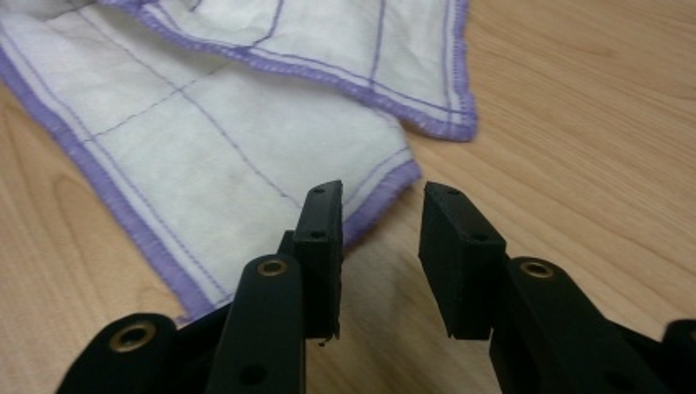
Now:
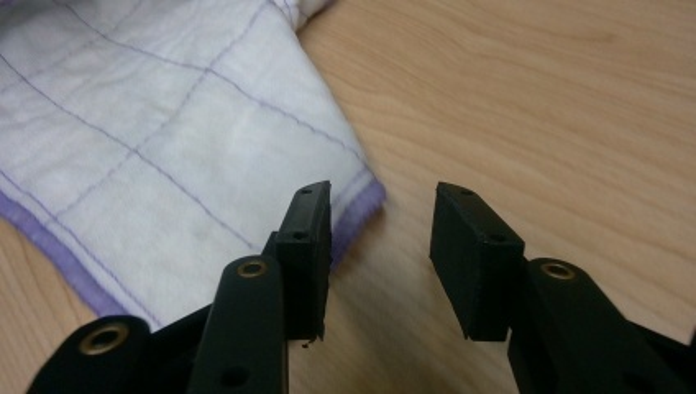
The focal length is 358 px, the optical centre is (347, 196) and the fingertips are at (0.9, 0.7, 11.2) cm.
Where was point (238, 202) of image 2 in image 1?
[277, 155]
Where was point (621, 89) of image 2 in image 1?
[615, 100]
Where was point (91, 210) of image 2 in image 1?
[130, 137]
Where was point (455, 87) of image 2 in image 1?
[465, 80]
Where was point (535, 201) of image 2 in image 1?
[530, 191]
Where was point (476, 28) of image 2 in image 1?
[488, 28]
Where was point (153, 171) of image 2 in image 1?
[196, 111]
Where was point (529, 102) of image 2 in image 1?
[531, 102]
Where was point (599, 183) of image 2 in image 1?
[588, 181]
